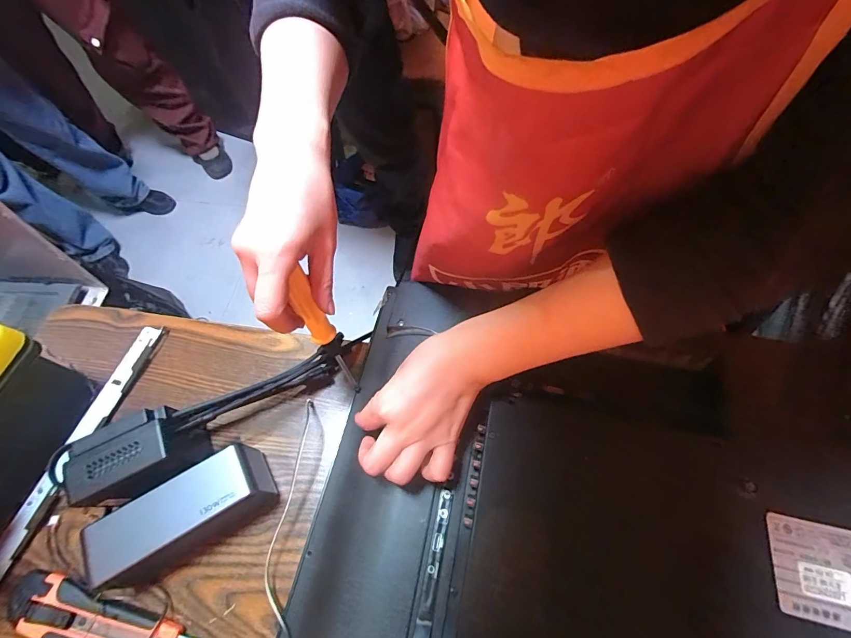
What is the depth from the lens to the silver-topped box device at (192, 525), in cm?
31.1
